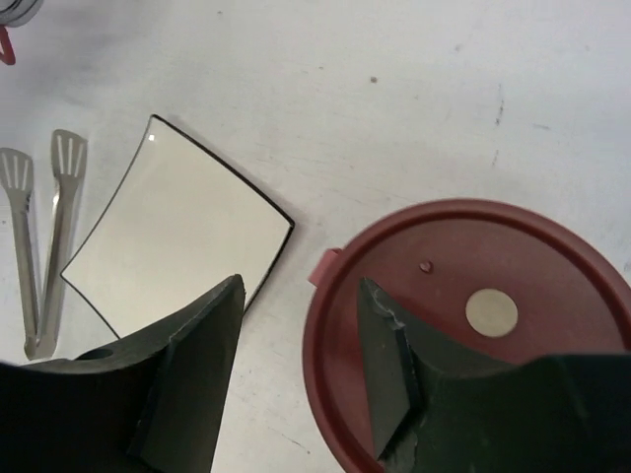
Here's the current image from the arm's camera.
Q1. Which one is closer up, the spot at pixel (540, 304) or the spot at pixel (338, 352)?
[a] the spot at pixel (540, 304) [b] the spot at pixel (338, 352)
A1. a

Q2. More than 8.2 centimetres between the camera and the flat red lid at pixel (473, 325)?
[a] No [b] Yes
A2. b

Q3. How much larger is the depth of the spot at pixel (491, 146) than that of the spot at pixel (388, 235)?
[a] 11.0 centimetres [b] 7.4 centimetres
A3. a

